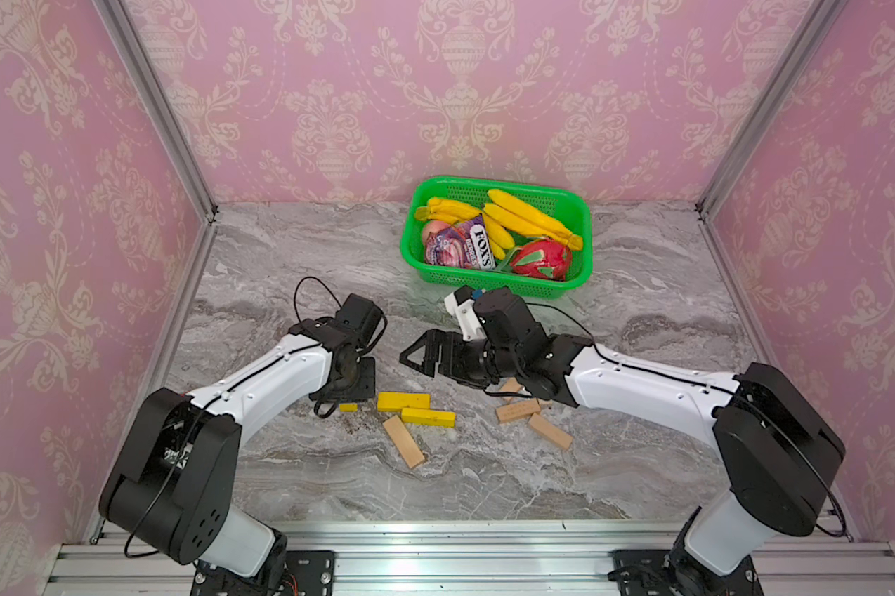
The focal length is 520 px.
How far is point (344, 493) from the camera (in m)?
0.833
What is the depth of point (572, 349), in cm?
64.1
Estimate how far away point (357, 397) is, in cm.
80.4
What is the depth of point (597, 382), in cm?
58.6
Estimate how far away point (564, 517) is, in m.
0.812
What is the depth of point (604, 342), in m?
1.007
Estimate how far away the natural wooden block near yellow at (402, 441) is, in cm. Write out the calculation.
True size: about 9.0 cm
Edges: (387, 418), (418, 464)
Size in pixels = sqrt((418 - 387)^2 + (464 - 418)^2) = 55 px
Depth = focal length * true size / size in pixels = 520 * 9.0 / 55 = 85.1 cm
